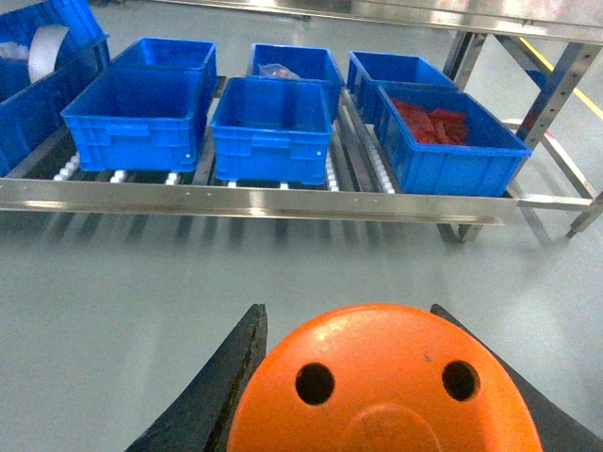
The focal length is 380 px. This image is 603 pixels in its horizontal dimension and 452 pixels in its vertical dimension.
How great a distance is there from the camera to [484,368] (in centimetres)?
7.1

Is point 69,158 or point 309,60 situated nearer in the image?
point 69,158

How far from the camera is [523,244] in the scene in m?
1.48

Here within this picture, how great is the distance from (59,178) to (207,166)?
39.3cm

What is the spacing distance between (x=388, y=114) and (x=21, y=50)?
1241 millimetres

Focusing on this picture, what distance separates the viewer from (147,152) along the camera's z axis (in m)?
1.02

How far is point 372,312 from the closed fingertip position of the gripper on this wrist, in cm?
3.4

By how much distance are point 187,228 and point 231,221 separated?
163mm

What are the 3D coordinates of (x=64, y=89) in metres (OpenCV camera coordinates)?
(-0.805, -0.484, 1.242)

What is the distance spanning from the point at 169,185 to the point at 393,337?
0.99 meters

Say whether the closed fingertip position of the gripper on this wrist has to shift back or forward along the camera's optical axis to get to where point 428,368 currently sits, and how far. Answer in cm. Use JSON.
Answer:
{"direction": "back", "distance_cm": 3.5}

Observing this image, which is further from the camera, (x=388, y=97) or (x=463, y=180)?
(x=388, y=97)

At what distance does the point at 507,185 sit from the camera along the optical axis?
114.1cm

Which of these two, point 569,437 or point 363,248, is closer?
point 569,437

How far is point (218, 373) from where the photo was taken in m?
0.07

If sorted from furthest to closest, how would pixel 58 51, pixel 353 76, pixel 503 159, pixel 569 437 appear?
pixel 353 76 → pixel 58 51 → pixel 503 159 → pixel 569 437

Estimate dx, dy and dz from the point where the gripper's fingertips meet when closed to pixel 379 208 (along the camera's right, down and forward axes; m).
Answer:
(0.198, -0.098, 0.976)

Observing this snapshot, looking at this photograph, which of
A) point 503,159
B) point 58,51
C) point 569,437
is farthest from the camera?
point 58,51

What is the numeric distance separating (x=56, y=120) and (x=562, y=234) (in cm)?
193.1

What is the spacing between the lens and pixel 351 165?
1167 millimetres

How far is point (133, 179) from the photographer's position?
42.21 inches

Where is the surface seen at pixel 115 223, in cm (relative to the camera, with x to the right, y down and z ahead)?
(-70.6, -4.2, 138.4)

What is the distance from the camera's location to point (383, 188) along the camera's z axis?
44.03 inches

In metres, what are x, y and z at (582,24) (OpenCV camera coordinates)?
(0.551, -0.420, 0.744)

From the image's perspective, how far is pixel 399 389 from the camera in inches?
2.57

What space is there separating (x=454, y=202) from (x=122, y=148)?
3.065 feet

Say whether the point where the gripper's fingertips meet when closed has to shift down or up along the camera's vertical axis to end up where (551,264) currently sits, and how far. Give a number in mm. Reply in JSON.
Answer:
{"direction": "down", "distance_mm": 88}
